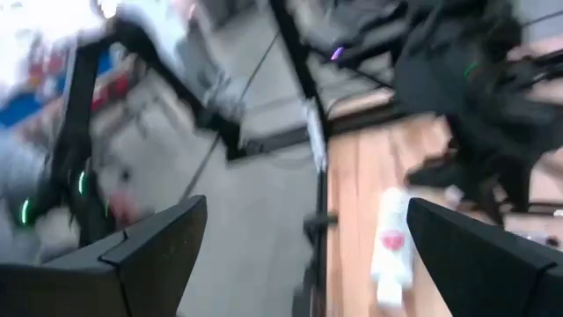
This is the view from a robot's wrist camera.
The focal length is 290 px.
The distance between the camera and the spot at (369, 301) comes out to 0.362 meters.
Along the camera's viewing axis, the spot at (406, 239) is 0.362 meters out.
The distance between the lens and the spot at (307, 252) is 1.519 meters.
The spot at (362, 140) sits 0.634 meters from the camera.
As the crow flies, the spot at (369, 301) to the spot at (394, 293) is 0.050 meters.
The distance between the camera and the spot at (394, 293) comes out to 0.325 meters.
